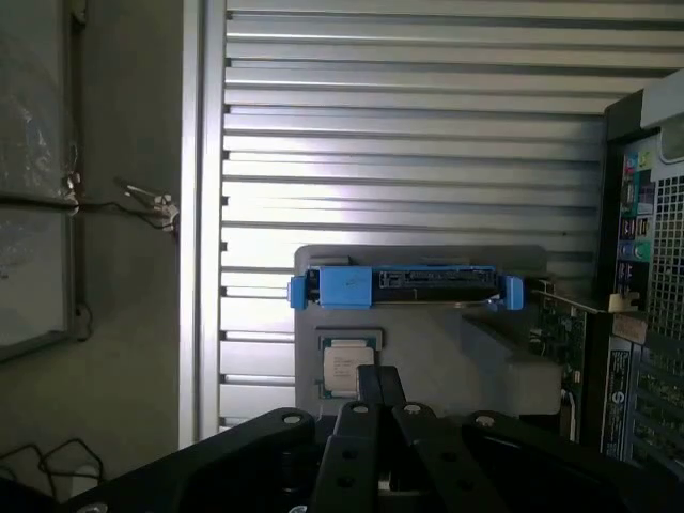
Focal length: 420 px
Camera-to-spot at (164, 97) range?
114.6cm.
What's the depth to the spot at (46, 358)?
122.6cm.
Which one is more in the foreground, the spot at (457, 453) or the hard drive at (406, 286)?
The spot at (457, 453).
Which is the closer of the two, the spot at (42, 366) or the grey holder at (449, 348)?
The grey holder at (449, 348).
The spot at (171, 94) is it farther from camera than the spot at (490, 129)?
Yes.
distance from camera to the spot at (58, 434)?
124.2cm.
